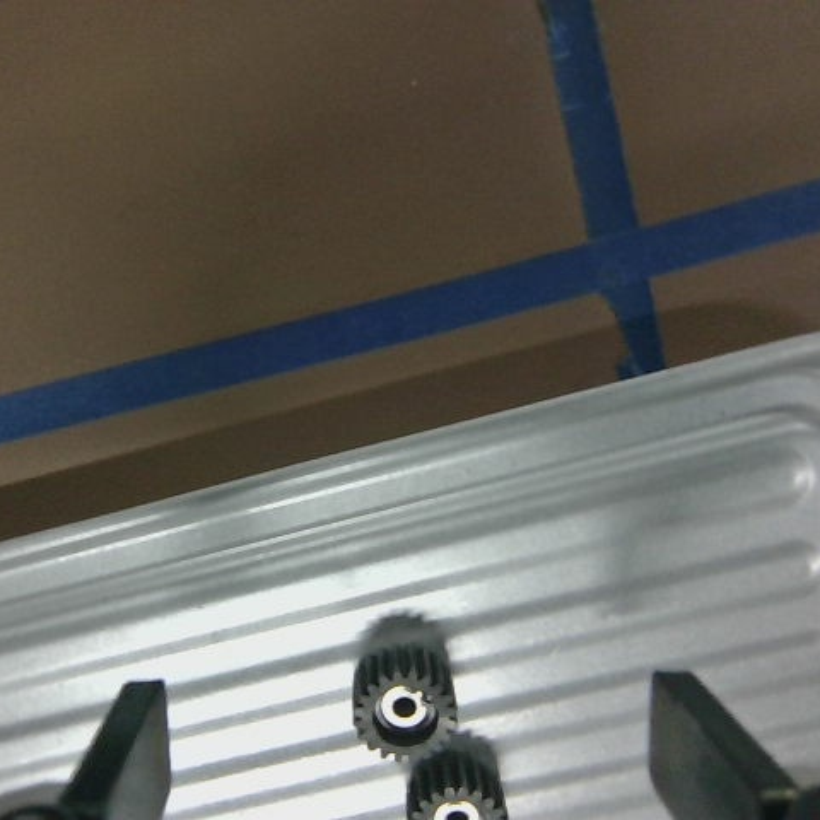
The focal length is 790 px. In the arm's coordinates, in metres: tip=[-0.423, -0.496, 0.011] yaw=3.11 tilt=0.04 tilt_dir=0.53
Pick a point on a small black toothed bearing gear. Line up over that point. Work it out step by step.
Small black toothed bearing gear: pixel (453, 781)
Where the gripper would land: (405, 697)
Gap right in the picture: about 0.011 m
Gap up in the picture: about -0.020 m
Picture right, in the arm's axes = (cos(yaw), sin(yaw)) = (cos(3.11), sin(3.11)) = (-1.000, 0.032)
Picture up, in the arm's axes = (-sin(yaw), cos(yaw)) = (-0.032, -1.000)
Move = gap right * picture right + gap up * picture up = 0.011 * (-1.000, 0.032) + (-0.020) * (-0.032, -1.000) = (-0.010, 0.020) m
New position = tip + move = (-0.423, -0.496) + (-0.010, 0.020) = (-0.433, -0.476) m
Length of the move = sqrt((-0.010)^2 + 0.020^2) = 0.022 m
Lined up already (within 0.02 m)? 0.022 >= 0.02, so no
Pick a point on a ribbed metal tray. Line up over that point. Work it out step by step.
Ribbed metal tray: pixel (685, 516)
Where the gripper would land: (405, 697)
Gap right in the picture: about 0.059 m
Gap up in the picture: about 0.035 m
Picture right, in the arm's axes = (cos(yaw), sin(yaw)) = (cos(3.11), sin(3.11)) = (-1.000, 0.032)
Picture up, in the arm's axes = (-sin(yaw), cos(yaw)) = (-0.032, -1.000)
Move = gap right * picture right + gap up * picture up = 0.059 * (-1.000, 0.032) + 0.035 * (-0.032, -1.000) = (-0.060, -0.033) m
New position = tip + move = (-0.423, -0.496) + (-0.060, -0.033) = (-0.483, -0.529) m
Length of the move = sqrt((-0.060)^2 + (-0.033)^2) = 0.068 m
Lined up already (within 0.02 m)? 0.068 >= 0.02, so no
